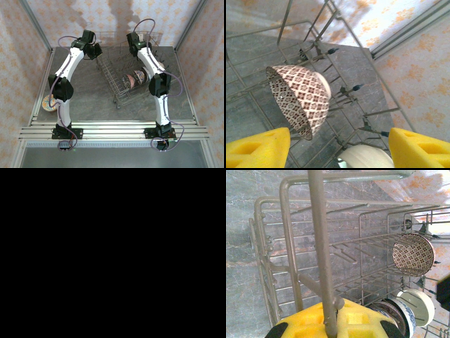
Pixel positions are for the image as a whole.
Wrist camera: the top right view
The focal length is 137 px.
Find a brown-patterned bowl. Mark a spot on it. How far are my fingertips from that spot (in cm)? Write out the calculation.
Where the fingertips would meet: pixel (339, 134), depth ~ 9.3 cm
Brown-patterned bowl: pixel (301, 96), depth ~ 15.0 cm
Ahead = object depth - fingertip depth = 15.0 - 9.3 = 5.7 cm
Right of the fingertips ~ -4.2 cm
Down from the fingertips ~ -2.0 cm
Distance = sqrt(ahead**2 + right**2 + down**2) = sqrt(5.7**2 + (-4.2)**2 + (-2.0)**2) = 7.4 cm
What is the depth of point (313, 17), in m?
0.30
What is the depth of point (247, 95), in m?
0.26
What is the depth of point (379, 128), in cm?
39.9
